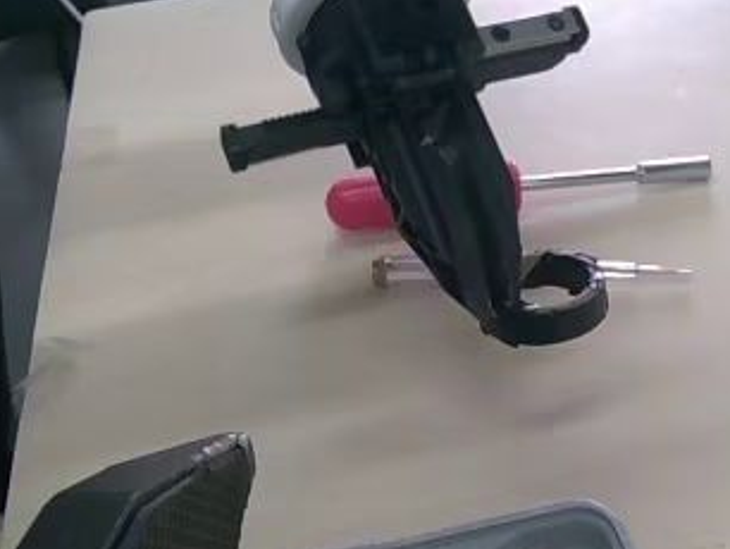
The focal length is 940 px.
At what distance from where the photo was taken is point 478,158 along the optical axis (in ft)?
0.93

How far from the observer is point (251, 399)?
0.36 m

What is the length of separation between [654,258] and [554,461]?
0.385ft

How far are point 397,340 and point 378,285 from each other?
35mm

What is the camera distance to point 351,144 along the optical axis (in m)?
0.32

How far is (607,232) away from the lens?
1.328 feet

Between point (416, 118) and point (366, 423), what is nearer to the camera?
point (416, 118)

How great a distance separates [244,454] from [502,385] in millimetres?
254

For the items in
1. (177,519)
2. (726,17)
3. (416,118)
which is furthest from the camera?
(726,17)

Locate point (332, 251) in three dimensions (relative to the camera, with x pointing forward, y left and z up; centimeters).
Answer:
(42.6, 1.4, 0.9)

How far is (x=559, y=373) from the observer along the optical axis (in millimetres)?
345

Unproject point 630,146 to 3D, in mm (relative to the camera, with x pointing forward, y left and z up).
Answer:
(453, -129, 62)

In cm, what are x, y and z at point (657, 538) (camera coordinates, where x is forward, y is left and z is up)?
(28.2, -9.2, -8.3)

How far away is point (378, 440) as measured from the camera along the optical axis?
0.34 metres

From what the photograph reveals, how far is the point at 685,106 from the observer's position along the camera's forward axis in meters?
0.47

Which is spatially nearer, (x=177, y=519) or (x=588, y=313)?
(x=177, y=519)

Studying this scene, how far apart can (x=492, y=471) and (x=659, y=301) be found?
0.11m

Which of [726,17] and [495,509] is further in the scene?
[726,17]

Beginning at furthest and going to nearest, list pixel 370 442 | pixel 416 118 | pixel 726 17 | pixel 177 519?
pixel 726 17 > pixel 370 442 > pixel 416 118 > pixel 177 519

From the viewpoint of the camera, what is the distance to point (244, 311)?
40.6 cm

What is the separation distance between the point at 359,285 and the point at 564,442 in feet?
0.41

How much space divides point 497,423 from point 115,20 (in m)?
0.44

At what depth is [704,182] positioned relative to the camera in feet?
1.38
